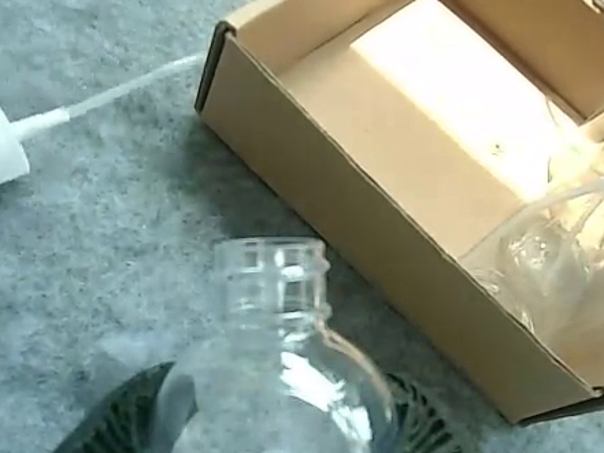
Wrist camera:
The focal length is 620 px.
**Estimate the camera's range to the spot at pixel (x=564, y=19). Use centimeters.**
26.8 cm

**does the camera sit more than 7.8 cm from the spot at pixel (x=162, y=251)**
Yes

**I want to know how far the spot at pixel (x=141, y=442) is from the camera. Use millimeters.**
101 mm

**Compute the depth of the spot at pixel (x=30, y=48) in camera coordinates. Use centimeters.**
20.5 cm

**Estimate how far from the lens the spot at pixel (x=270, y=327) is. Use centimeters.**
10.9 cm

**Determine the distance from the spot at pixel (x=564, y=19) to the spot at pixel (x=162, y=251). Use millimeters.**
198 mm

